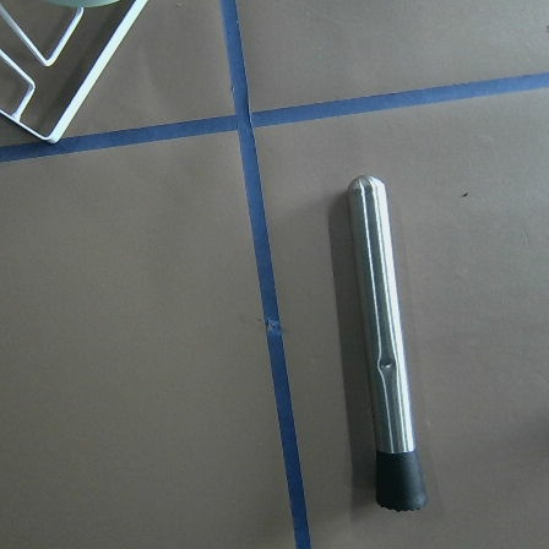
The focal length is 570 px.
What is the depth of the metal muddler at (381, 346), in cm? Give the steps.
True span: about 20.8 cm
Endpoints: (359, 178), (403, 510)
Span in the image = sqrt((403 - 359)^2 + (510 - 178)^2) = 335 px
Distance = focal length * true span / span in the image = 570 * 20.8 / 335 = 35.4 cm
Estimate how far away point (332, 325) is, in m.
0.370
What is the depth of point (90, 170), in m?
0.365
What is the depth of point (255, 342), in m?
0.369
